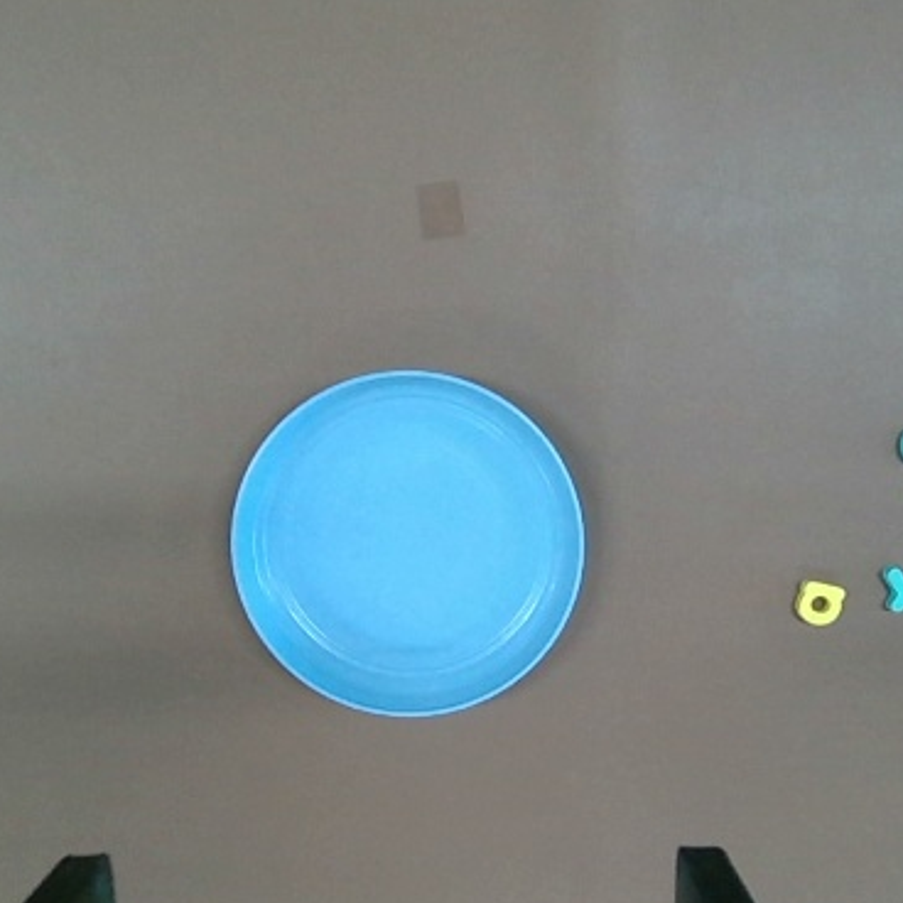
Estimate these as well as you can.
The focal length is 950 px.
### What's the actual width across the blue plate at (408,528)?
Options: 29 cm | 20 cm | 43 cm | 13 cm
20 cm

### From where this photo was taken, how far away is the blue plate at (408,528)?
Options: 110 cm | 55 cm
55 cm

